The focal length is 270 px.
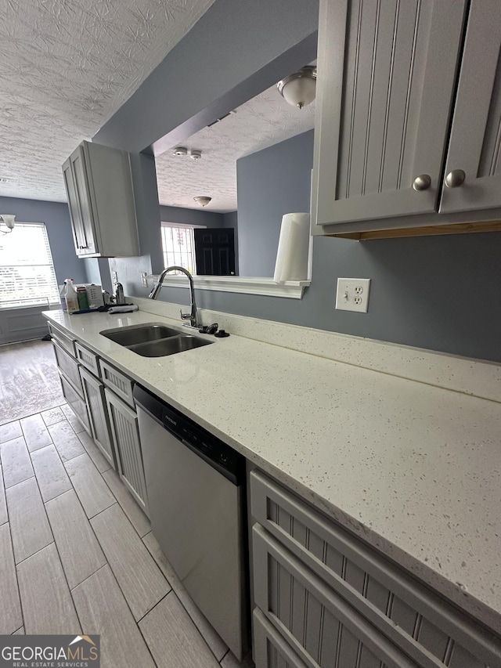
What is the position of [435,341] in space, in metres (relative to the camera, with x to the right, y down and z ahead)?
(0.62, 0.02, 0.88)

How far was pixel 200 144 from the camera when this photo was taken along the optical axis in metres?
2.72

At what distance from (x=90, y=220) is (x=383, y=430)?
8.44ft

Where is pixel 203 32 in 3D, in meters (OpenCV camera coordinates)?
(-0.24, -1.50, 1.32)

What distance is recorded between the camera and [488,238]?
2.47ft

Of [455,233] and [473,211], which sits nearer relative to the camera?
[473,211]

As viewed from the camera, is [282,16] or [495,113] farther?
[282,16]

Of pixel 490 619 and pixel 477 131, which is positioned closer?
pixel 490 619

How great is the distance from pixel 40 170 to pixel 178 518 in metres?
4.46

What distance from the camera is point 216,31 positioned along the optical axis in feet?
4.14

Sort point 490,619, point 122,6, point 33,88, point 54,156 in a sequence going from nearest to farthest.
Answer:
point 490,619 → point 122,6 → point 33,88 → point 54,156

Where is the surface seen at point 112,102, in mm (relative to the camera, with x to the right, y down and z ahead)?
(-1051, -1762, 2018)

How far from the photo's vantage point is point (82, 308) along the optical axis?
8.18ft

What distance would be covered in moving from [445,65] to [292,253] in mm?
734

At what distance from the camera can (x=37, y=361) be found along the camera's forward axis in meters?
3.94

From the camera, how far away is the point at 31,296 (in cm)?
522

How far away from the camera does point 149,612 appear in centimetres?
108

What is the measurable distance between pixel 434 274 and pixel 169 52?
1902 millimetres

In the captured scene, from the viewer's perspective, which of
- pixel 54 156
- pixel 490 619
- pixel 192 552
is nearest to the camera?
pixel 490 619

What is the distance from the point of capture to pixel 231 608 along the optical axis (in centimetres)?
83

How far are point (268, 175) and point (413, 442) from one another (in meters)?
3.10

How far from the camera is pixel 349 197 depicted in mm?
698

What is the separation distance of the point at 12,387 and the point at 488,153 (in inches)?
168
